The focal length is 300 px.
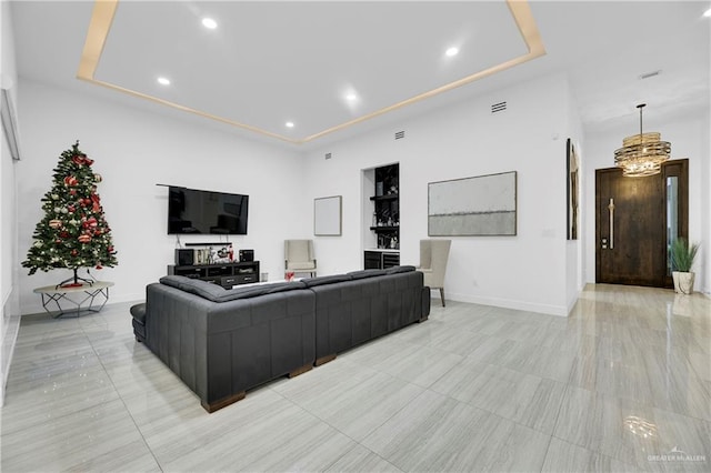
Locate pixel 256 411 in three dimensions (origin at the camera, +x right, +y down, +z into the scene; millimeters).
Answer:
(-633, 1114, 1890)

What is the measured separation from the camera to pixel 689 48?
3596 millimetres

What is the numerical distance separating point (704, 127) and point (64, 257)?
419 inches

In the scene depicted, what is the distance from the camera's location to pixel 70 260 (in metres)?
3.93

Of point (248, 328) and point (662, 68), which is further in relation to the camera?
point (662, 68)

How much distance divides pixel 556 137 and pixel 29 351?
6518mm

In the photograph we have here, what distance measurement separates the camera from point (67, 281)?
167 inches

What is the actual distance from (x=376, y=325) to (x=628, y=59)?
4.64 meters

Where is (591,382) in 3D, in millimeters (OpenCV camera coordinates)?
(1784, 1104, 2244)

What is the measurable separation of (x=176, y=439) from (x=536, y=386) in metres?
2.38

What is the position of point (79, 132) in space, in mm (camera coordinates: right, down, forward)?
(-4297, -1617, 4621)

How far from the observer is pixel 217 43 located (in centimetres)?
348

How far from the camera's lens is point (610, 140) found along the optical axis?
6641 mm

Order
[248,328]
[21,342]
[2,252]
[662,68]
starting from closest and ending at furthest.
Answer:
[248,328] < [2,252] < [21,342] < [662,68]

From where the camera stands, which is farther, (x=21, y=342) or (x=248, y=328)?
(x=21, y=342)

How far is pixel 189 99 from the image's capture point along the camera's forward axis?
486cm

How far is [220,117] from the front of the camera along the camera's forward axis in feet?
18.4

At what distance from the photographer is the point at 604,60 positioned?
383 cm

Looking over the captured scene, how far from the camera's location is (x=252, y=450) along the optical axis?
1540mm

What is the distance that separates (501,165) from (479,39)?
1881 mm

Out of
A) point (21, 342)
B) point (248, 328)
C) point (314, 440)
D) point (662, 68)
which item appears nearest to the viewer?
point (314, 440)

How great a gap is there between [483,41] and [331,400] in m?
4.04

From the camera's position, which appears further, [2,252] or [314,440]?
[2,252]
